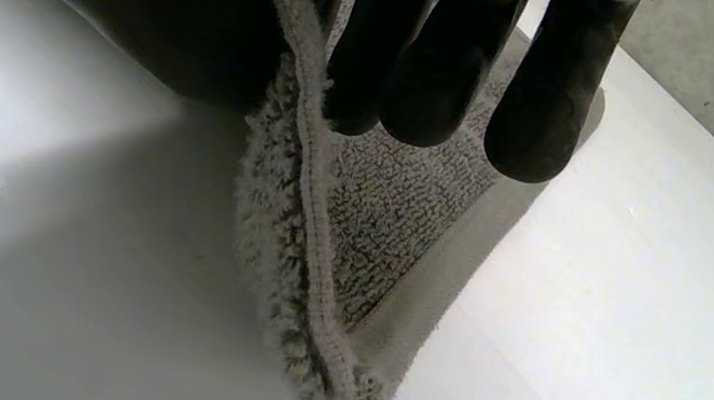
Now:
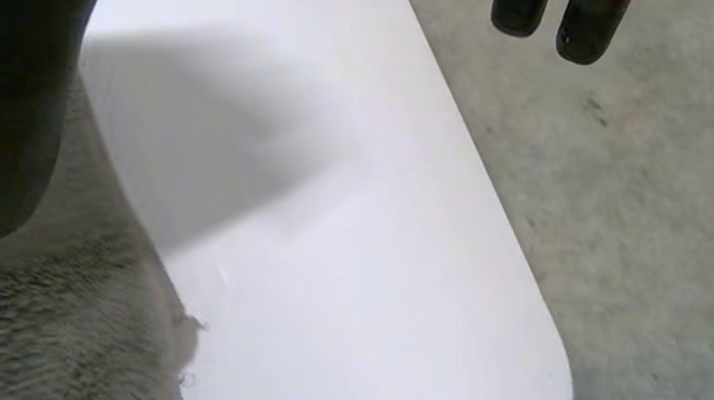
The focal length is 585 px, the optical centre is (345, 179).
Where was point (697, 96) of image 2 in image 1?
out of view
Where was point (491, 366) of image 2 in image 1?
out of view
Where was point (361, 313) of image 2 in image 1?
[701, 242]
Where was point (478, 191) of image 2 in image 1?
out of view
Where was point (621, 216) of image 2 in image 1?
out of view
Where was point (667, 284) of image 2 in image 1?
out of view
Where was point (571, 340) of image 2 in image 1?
out of view
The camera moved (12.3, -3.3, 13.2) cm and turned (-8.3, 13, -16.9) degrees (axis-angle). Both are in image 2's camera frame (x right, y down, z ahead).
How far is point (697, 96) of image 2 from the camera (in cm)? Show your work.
Same point in image 1: out of view, so can't triangulate
Depth ≈ 45.4 cm
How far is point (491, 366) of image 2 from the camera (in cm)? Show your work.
Same point in image 1: out of view, so can't triangulate
Depth ≈ 41.1 cm
